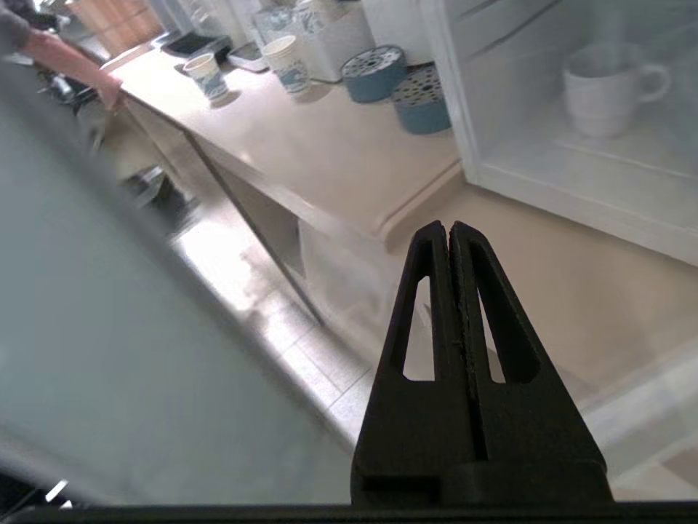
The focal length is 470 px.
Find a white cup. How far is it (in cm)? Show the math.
Pixel: (606, 71)
Endpoints: (579, 51), (633, 112)
Apparent span = √((633 − 579)² + (112 − 51)²) = 81 px
Physical span ≈ 8.8 cm
Distance = focal length × physical span ÷ apparent span = 470 × 8.8 ÷ 81 = 51.1 cm
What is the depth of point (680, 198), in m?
0.422
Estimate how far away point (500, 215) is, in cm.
56.2
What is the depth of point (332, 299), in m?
1.275
